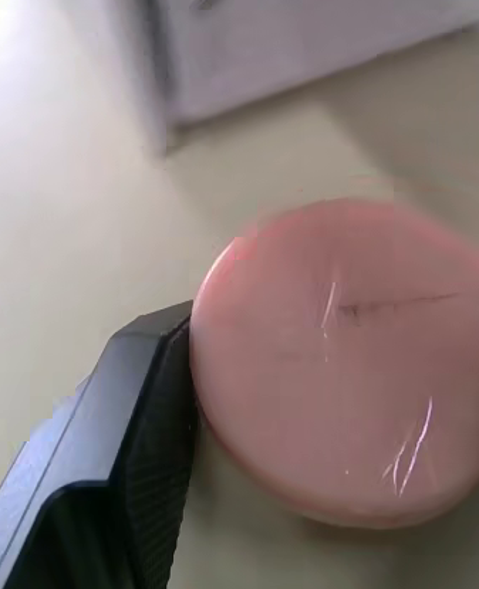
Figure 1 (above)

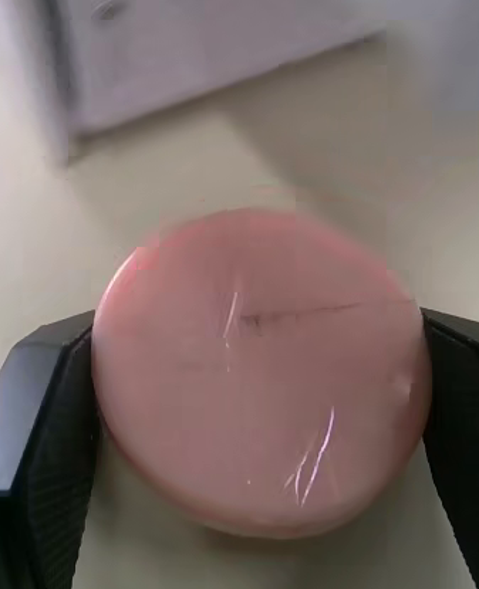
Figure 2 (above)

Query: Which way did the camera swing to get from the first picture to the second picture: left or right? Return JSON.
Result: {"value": "right"}
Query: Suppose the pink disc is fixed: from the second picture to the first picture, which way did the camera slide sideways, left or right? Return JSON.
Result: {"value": "left"}
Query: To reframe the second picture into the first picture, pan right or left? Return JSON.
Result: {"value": "left"}
